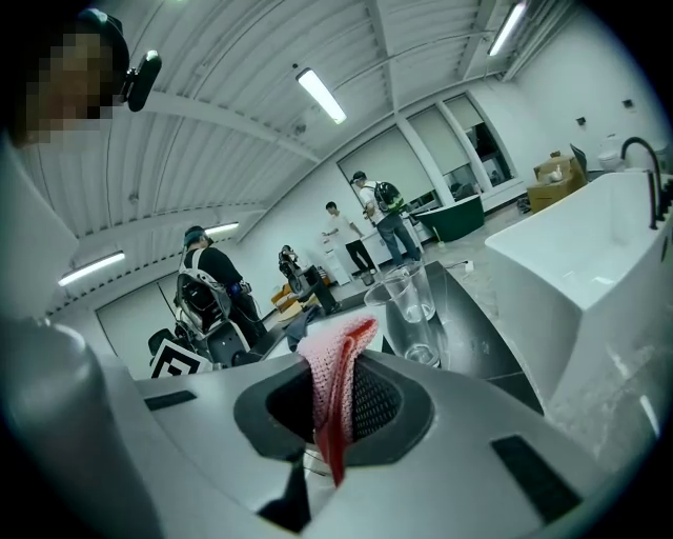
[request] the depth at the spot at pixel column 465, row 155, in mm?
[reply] 2338
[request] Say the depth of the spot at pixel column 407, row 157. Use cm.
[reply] 279.2
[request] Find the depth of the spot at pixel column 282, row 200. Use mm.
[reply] 3860
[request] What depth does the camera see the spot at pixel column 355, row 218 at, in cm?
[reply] 352.6
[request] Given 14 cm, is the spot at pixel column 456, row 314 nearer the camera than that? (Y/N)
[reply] N.
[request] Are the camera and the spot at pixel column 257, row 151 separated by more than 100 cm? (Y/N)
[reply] Y.
